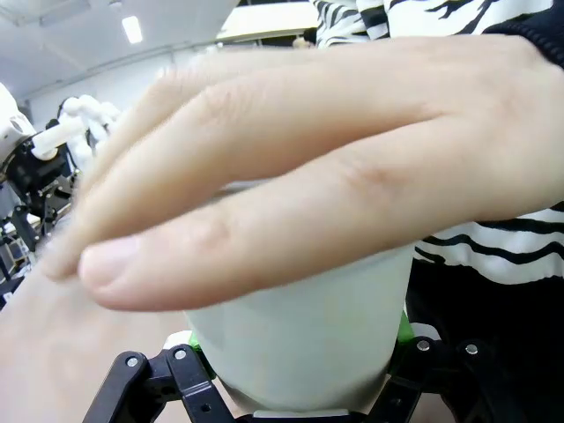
more distant of pixel x=54, y=28 / pixel x=80, y=358:
pixel x=54, y=28
depth reading for pixel x=110, y=30 (m):
3.3
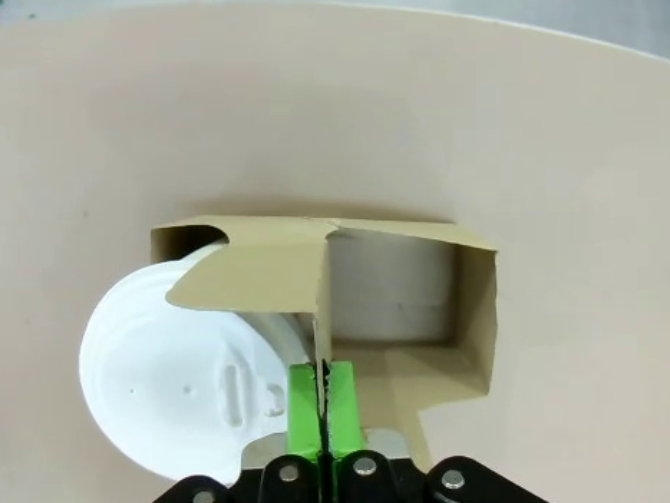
depth reading for the carrier at x=477, y=330 (m):
0.3
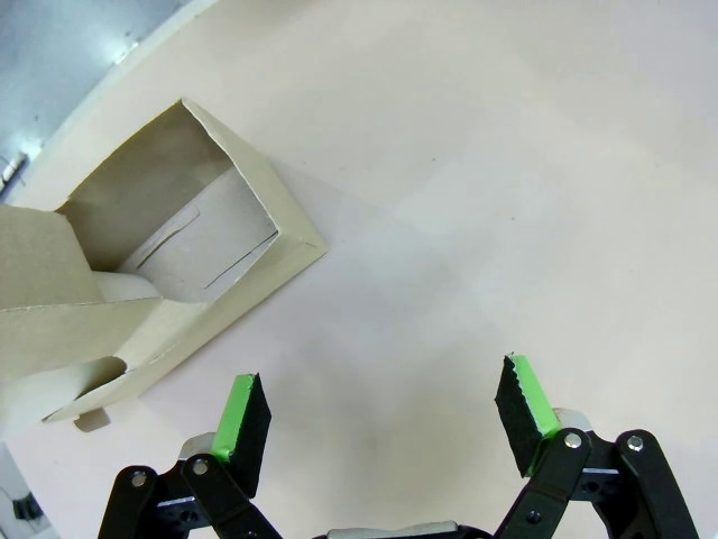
depth reading for pixel x=497, y=311 (m):
0.2
